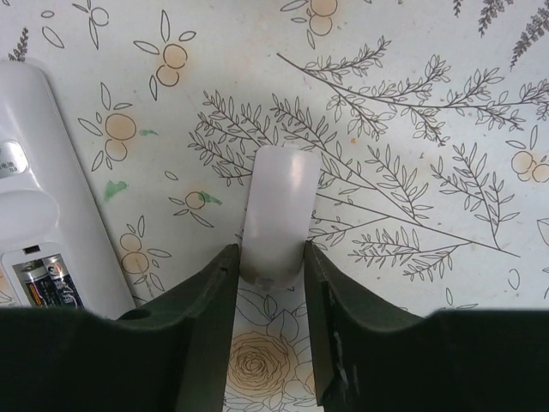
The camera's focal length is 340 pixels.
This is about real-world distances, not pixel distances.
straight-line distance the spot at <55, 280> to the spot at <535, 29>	21.3 centimetres
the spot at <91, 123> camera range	13.9 centimetres
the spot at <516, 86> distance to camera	13.3 centimetres
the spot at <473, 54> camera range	13.1 centimetres
